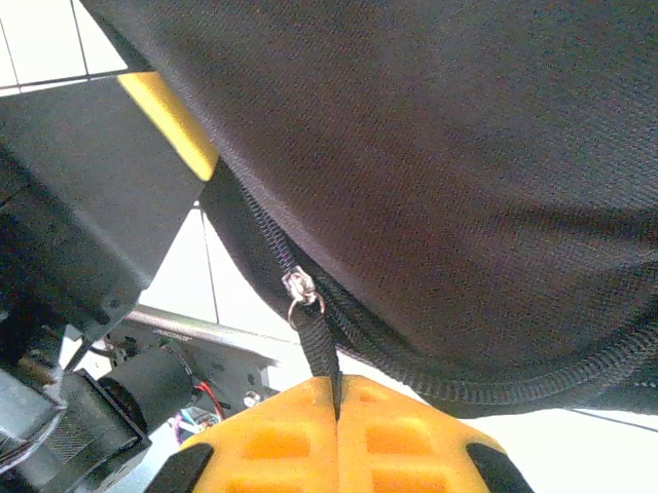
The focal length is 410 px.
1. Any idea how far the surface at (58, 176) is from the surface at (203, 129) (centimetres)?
roughly 4.0 centimetres
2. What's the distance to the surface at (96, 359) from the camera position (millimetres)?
roughly 427 millimetres
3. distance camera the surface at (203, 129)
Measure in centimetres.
roughly 11.9 centimetres
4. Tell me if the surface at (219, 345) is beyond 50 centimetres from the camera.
no
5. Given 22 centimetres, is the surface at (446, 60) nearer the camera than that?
yes
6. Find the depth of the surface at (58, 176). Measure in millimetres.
roughly 101 millimetres
